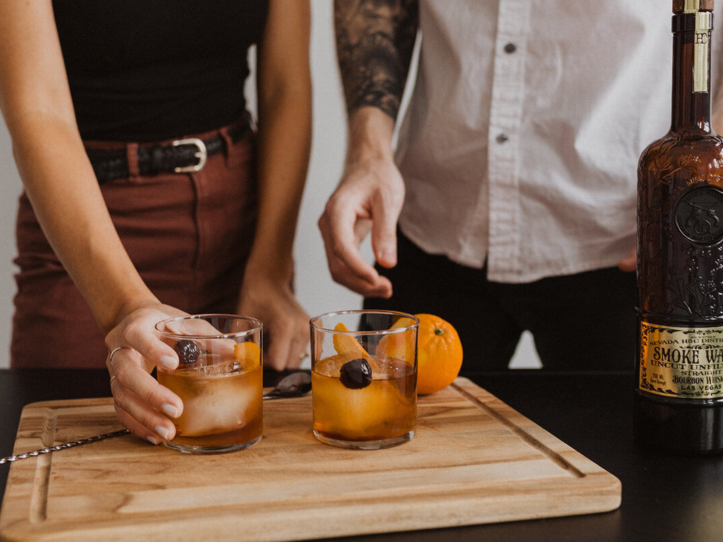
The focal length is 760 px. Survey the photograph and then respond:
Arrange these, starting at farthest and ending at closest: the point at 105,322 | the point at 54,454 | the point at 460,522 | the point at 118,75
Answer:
the point at 118,75 → the point at 105,322 → the point at 54,454 → the point at 460,522

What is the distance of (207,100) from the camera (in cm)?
145

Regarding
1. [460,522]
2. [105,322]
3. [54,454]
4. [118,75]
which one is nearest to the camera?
[460,522]

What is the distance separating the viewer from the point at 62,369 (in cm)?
128

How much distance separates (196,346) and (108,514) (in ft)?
0.73

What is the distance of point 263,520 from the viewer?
2.25ft

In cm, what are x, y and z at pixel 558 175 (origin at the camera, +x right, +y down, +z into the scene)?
(37, -18, 142)

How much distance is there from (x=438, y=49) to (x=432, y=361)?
703 millimetres

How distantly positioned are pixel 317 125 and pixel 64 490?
6.28 ft

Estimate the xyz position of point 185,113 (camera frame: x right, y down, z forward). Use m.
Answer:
(-0.33, -0.29, 1.42)

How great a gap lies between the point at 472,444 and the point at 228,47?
935 millimetres

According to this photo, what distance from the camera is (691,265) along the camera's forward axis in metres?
0.82

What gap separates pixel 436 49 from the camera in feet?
4.89

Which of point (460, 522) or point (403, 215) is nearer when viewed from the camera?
point (460, 522)

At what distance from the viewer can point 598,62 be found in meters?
1.37

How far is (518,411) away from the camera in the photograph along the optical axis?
104cm

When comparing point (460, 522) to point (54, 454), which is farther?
point (54, 454)

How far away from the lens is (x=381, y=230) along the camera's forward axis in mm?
1138

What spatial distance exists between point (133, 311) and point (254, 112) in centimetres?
165

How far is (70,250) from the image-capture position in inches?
43.6

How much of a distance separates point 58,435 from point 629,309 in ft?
3.29

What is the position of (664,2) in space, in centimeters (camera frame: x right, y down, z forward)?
(53, -47, 133)

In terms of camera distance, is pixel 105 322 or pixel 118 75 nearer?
pixel 105 322
